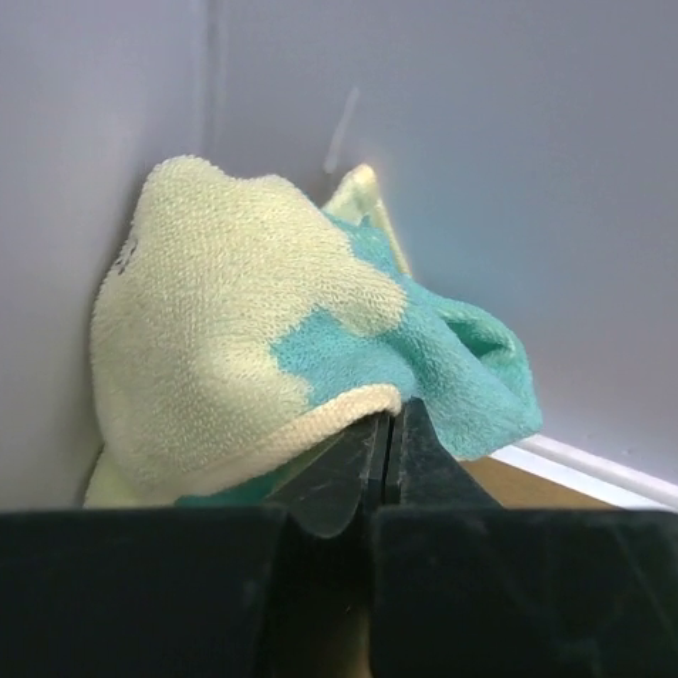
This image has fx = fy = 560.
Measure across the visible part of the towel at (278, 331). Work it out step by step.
True span ≈ 12.3 cm
Edge pixels: (91, 331), (509, 331)
Span in the image = 509 − 91 = 418 px
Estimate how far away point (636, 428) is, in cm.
24.5
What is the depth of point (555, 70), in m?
0.13
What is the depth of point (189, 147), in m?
0.15
